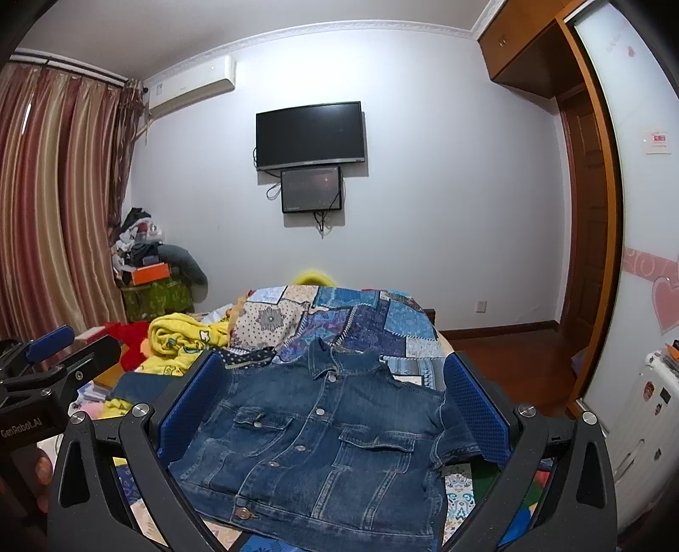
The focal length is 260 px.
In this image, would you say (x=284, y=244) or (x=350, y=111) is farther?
(x=284, y=244)

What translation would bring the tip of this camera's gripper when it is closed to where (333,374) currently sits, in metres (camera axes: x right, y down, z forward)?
(0.003, 0.171, 0.426)

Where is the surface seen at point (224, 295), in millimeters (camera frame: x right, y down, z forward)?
(-832, 119, 1919)

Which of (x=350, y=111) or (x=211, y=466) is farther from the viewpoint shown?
(x=350, y=111)

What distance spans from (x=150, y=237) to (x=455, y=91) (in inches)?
97.14

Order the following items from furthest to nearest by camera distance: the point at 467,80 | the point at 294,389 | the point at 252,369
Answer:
the point at 467,80, the point at 252,369, the point at 294,389

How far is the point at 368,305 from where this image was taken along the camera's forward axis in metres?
0.935

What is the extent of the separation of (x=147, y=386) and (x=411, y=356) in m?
0.759

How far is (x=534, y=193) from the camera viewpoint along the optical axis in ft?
4.863

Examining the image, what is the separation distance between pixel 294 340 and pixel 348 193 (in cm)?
113.9

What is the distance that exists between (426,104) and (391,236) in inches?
39.52

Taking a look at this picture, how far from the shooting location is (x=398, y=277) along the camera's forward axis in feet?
5.782

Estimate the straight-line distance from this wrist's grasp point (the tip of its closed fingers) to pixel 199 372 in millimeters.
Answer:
67

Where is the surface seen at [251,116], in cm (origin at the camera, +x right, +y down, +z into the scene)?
(-57.9, -118.7, 156.7)

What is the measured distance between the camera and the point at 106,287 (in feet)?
4.565

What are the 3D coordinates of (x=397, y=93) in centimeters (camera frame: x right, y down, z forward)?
(45.3, -129.4, 143.7)

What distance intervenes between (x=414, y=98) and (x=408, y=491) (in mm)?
1999

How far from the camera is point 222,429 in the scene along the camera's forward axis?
1.402 ft

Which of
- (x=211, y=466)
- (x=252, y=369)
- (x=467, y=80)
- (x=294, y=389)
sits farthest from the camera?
(x=467, y=80)

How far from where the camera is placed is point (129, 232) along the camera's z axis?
5.378 feet

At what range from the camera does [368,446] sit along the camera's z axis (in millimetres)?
365

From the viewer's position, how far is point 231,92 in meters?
1.525

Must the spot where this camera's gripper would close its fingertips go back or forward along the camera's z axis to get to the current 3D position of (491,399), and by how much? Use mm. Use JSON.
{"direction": "back", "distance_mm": 59}

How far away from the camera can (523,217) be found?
1.541 meters

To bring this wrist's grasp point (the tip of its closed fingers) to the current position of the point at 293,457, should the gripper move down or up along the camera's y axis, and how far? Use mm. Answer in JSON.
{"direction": "down", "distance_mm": 234}

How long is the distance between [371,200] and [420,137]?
574 millimetres
